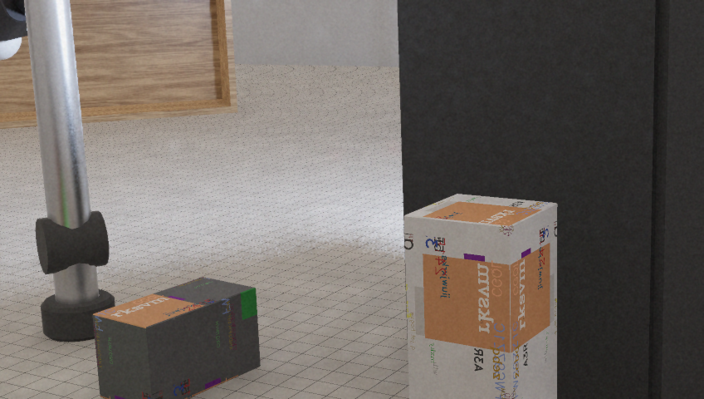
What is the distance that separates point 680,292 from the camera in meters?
0.744

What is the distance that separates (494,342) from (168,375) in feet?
1.113

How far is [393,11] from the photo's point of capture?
3.705 meters

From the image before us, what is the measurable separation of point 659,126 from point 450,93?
24.2 cm

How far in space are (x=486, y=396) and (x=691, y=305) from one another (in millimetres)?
168

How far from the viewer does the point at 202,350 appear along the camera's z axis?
3.083 feet

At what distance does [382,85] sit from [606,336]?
8.070ft

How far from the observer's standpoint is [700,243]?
2.445 feet

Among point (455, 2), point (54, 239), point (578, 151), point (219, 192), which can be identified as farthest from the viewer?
point (219, 192)

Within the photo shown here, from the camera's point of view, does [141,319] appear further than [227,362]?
No

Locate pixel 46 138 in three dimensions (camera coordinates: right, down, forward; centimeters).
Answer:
(-29.4, -5.9, 106.2)

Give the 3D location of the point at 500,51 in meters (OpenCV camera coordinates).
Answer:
(0.115, -0.115, 0.856)

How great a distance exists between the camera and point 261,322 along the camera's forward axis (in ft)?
3.682

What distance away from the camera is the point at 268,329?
43.35 inches

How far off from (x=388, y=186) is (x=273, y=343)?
74.2 centimetres

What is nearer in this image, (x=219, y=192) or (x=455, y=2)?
(x=455, y=2)

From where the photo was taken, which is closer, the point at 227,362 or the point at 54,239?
the point at 227,362

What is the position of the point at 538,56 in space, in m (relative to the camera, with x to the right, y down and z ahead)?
(0.138, -0.105, 0.815)

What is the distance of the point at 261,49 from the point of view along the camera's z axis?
4.020 m

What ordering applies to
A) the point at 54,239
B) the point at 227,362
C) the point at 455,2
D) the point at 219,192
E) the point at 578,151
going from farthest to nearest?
1. the point at 219,192
2. the point at 54,239
3. the point at 227,362
4. the point at 455,2
5. the point at 578,151

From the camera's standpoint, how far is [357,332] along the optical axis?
1.081 m

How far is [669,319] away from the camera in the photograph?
2.439 ft

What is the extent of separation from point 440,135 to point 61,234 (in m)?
0.389
